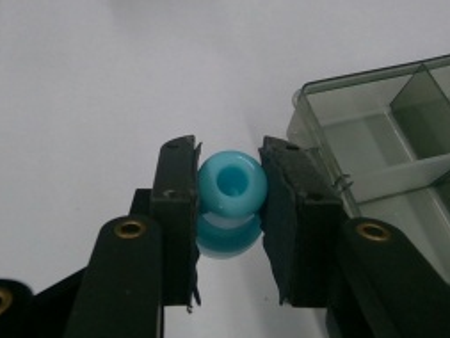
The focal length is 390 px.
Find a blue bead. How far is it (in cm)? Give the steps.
Pixel: (233, 185)
Opposite edges: (233, 152), (233, 216)
Size in pixels = 216 - 152 = 64 px
Physical size: about 1.5 cm
Depth = focal length * physical size / size in pixels = 390 * 1.5 / 64 = 9.1 cm
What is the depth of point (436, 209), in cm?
19.2
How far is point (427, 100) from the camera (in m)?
0.186
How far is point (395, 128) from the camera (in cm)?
21.2
